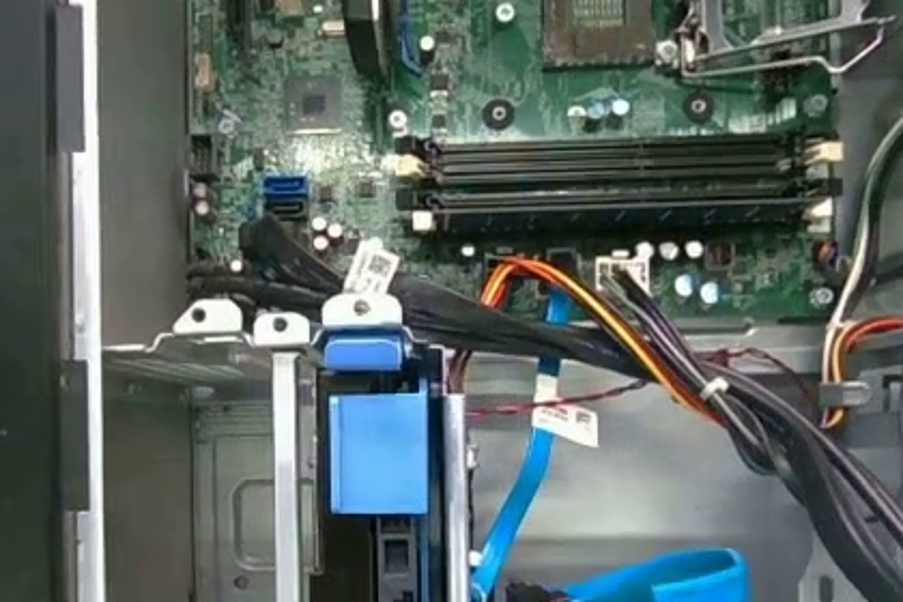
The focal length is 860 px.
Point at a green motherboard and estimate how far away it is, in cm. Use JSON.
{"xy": [529, 3], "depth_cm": 32.5}
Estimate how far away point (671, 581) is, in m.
0.199
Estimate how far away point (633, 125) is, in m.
0.322
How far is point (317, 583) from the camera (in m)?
0.192
